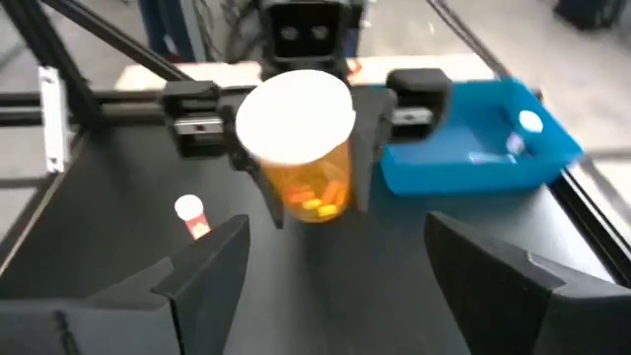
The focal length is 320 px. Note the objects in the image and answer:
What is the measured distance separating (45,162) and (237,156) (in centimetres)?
44.3

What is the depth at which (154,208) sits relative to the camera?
1.395 feet

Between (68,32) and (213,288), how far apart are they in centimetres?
339.8

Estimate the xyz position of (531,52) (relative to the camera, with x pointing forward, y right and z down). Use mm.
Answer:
(2445, 1692, -951)

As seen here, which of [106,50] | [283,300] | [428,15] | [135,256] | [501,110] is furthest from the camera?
[428,15]

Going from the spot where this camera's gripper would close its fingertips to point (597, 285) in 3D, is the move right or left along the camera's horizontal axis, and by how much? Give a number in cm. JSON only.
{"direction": "right", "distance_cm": 4.4}

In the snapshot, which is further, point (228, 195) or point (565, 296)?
point (228, 195)

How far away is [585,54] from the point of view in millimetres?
2416

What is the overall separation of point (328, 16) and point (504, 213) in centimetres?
36.9

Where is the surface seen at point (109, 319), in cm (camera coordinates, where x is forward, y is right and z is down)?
(4.3, -2.7, 1.9)

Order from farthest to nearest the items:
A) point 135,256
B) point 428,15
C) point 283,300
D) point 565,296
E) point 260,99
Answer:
point 428,15
point 135,256
point 283,300
point 260,99
point 565,296

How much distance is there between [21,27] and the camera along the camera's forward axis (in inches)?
16.62

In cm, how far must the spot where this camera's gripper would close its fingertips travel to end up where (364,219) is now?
31.4

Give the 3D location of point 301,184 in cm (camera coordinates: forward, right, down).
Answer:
(13.5, -0.5, 0.4)

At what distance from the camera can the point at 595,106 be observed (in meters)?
1.99

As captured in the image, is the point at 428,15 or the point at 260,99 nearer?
the point at 260,99

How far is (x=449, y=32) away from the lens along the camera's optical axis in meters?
2.69

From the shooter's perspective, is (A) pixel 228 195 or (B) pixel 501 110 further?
(B) pixel 501 110

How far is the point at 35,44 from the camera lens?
440 mm

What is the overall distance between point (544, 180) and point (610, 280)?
0.14m

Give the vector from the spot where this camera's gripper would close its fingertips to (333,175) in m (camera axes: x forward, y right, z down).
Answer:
(0.027, -0.002, -0.019)

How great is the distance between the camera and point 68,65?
1.555ft

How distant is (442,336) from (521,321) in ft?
0.98

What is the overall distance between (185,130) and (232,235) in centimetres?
14.7

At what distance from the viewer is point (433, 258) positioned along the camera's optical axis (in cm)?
10.0

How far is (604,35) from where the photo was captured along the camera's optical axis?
2.62 metres

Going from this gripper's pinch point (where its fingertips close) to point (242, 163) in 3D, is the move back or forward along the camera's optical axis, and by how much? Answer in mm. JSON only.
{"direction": "forward", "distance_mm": 109}
